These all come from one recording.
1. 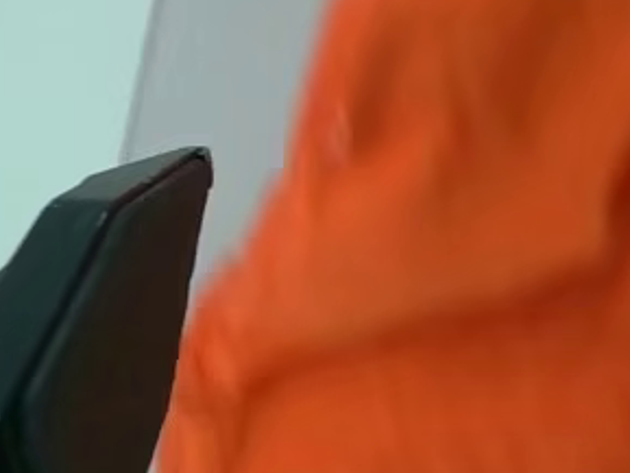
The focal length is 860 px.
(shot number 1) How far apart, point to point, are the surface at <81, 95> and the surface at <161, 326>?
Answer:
Best guess: 29.8 cm.
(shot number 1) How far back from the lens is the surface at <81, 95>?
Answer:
36.8 cm.
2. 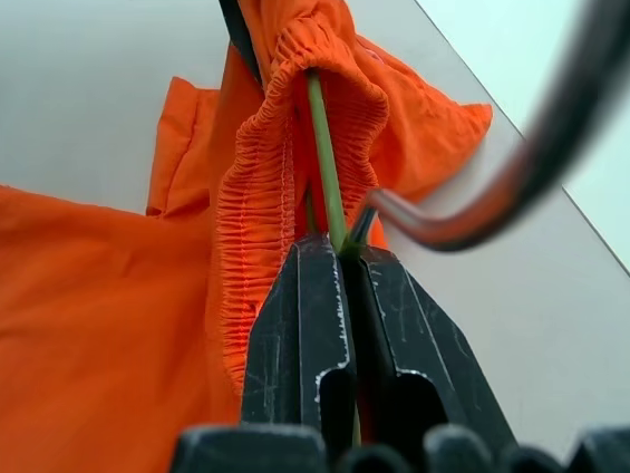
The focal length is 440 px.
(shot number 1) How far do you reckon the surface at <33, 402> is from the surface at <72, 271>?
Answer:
approx 1.2 cm
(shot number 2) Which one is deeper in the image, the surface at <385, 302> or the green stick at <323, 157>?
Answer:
It would be the green stick at <323, 157>.
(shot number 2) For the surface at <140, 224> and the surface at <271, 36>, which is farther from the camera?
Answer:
The more distant is the surface at <140, 224>.
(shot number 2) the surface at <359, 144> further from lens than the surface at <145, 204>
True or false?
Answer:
False
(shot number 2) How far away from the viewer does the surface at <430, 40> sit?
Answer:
About 34.1 cm.
